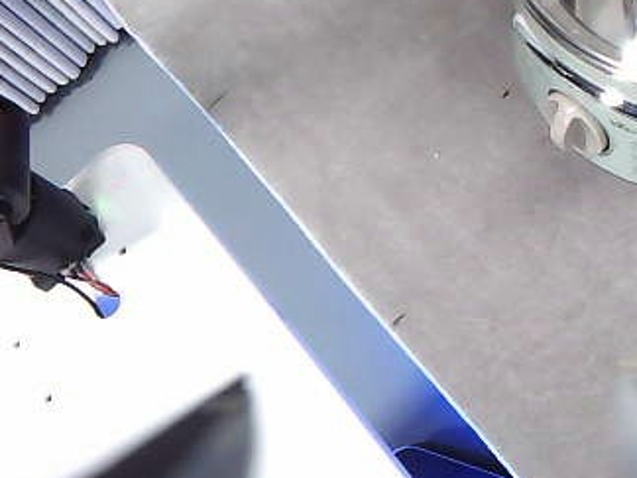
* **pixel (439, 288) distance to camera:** 20.2 inches
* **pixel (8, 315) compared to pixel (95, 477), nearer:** pixel (95, 477)
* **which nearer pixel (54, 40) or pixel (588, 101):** pixel (588, 101)
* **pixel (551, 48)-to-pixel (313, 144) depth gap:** 7.3 inches
